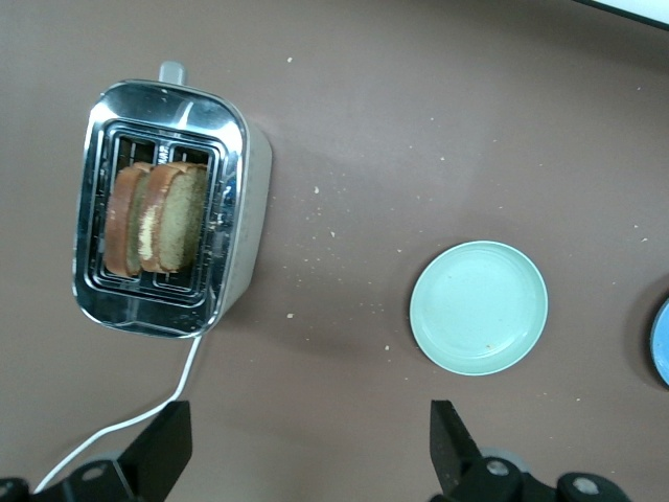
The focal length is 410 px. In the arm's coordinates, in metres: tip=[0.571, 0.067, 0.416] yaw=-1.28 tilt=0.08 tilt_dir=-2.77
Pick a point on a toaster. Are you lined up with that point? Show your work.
Toaster: at (163, 120)
Going straight down, the gripper lands at: (328, 249)
Gap right in the image ≈ -0.147 m
Gap up in the image ≈ 0.154 m
Image right, in the arm's axes = (cos(yaw), sin(yaw)) = (cos(-1.28), sin(-1.28)) = (0.287, -0.958)
Image up, in the arm's axes = (-sin(yaw), cos(yaw)) = (0.958, 0.287)
Move = gap right × image right + gap up × image up = -0.147 × (0.287, -0.958) + 0.154 × (0.958, 0.287) = (0.105, 0.185) m
Target = tip + move = (0.571, 0.067) + (0.105, 0.185) = (0.676, 0.252) m
Distance to move = √(0.105² + 0.185²) = 0.213 m
Lined up (within 0.02 m)? 0.213 ≥ 0.02, so no
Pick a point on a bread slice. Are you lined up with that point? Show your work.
Bread slice: at (170, 219)
Going straight down, the gripper lands at: (328, 249)
Gap right in the image ≈ -0.138 m
Gap up in the image ≈ 0.063 m
Image right, in the arm's axes = (cos(yaw), sin(yaw)) = (cos(-1.28), sin(-1.28)) = (0.287, -0.958)
Image up, in the arm's axes = (-sin(yaw), cos(yaw)) = (0.958, 0.287)
Move = gap right × image right + gap up × image up = -0.138 × (0.287, -0.958) + 0.063 × (0.958, 0.287) = (0.021, 0.150) m
Target = tip + move = (0.571, 0.067) + (0.021, 0.150) = (0.592, 0.217) m
Distance to move = √(0.021² + 0.150²) = 0.151 m
Lined up (within 0.02 m)? 0.151 ≥ 0.02, so no
